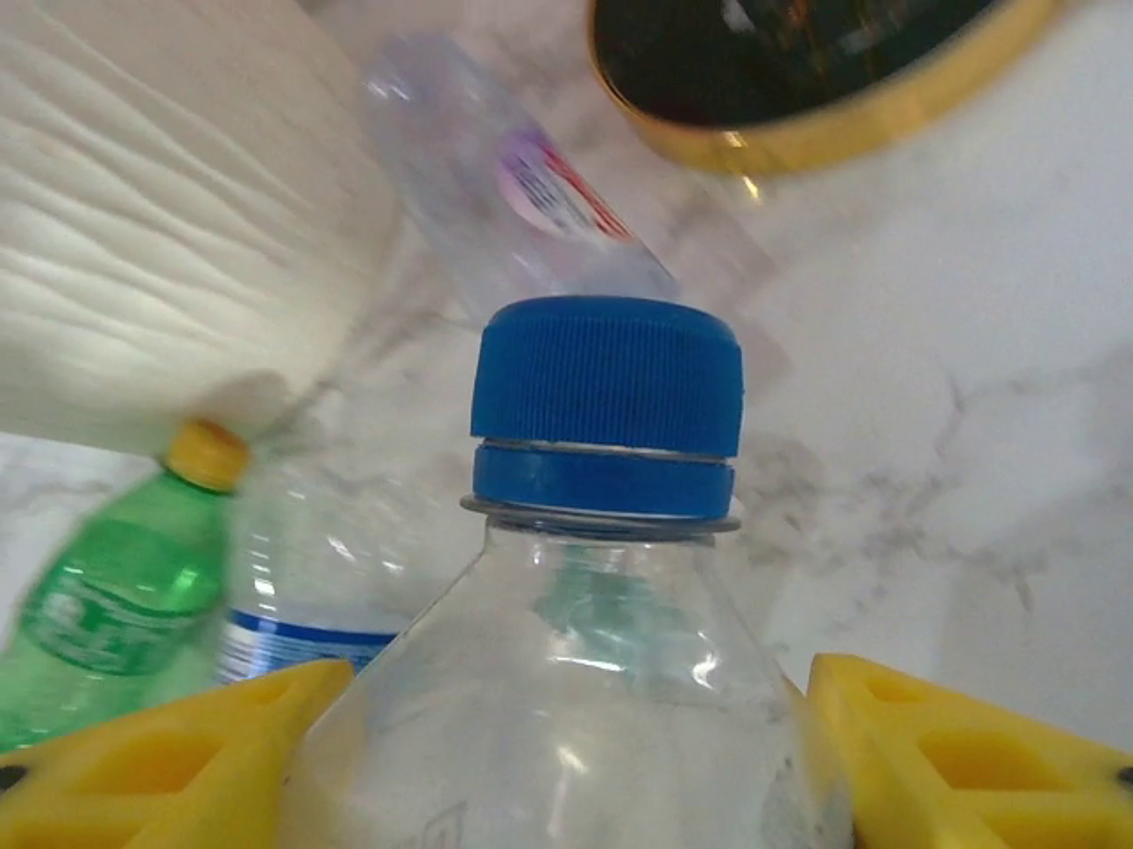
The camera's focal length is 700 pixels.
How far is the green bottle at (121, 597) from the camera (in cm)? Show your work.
Actual size ~ 6.1 cm
Edges: (63, 549), (185, 649)
Size in pixels = sqrt((185 - 63)**2 + (649 - 549)**2) = 158 px
Depth = focal length * actual size / size in pixels = 700 * 6.1 / 158 = 27.0 cm
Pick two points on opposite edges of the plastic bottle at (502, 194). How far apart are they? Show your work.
Actual size ~ 4.8 cm
Edges: (438, 251), (555, 149)
Size in pixels = sqrt((555 - 438)**2 + (251 - 149)**2) = 155 px
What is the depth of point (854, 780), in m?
0.073
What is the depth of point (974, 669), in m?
0.153
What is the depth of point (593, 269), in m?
0.179
